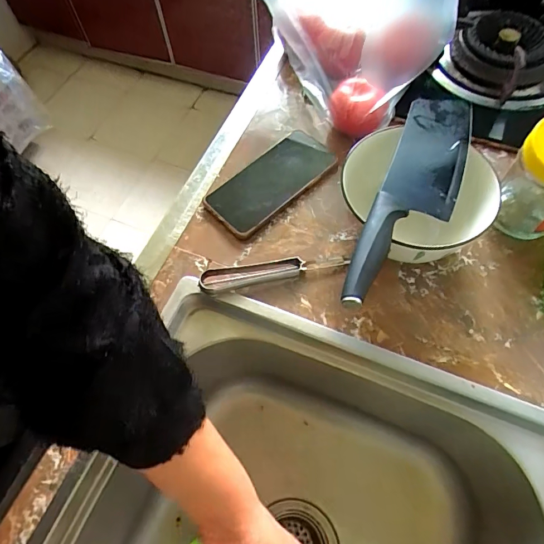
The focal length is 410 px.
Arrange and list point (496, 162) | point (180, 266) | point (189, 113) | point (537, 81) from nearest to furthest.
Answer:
point (180, 266)
point (496, 162)
point (537, 81)
point (189, 113)

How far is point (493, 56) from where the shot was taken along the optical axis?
1.797 ft

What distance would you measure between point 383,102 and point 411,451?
42.0 centimetres

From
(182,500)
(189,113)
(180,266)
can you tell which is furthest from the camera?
(189,113)

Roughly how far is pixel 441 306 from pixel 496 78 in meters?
0.36

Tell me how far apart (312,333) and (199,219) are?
192 millimetres

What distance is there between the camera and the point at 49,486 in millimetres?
357

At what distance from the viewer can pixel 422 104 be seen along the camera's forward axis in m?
0.44

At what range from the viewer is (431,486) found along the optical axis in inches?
18.73

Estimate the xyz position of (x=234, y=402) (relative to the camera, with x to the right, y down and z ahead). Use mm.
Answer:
(-50, 175, 546)

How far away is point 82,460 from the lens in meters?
0.36

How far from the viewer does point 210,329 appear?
43.7cm

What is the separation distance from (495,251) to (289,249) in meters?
0.23

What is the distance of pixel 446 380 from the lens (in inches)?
15.12

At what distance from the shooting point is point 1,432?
333 mm

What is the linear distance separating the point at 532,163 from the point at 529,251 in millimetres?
109

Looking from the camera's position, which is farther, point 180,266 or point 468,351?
point 180,266

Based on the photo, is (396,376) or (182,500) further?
(396,376)

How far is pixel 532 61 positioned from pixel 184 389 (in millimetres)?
604

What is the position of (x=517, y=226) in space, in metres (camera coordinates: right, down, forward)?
(0.282, -0.053, 0.467)

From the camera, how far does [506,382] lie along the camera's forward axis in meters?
0.39

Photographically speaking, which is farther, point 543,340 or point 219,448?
point 543,340

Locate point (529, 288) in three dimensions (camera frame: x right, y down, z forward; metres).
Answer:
(0.275, 0.018, 0.435)
